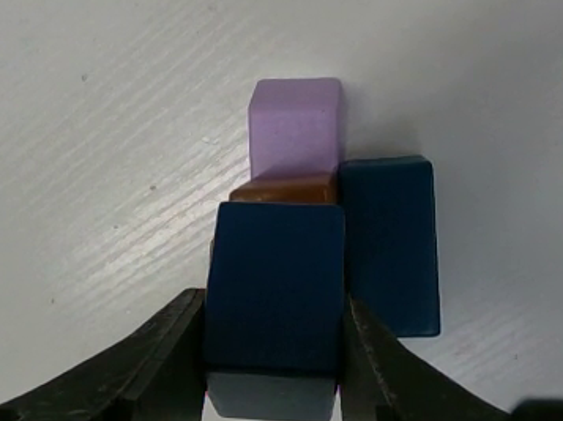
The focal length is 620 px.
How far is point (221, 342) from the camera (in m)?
0.13
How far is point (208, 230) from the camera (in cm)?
23.9
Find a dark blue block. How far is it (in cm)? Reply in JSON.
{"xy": [275, 297], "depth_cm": 13.1}
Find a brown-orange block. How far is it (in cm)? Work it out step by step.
Pixel: (284, 188)
Opposite edges: (234, 189), (336, 189)
Apparent span = 336 − 234 = 102 px
Physical span ≈ 3.0 cm
Depth = focal length × physical span / apparent span = 620 × 3.0 / 102 = 18.2 cm
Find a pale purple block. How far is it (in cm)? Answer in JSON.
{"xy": [297, 126], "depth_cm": 20.3}
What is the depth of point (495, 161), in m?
0.22
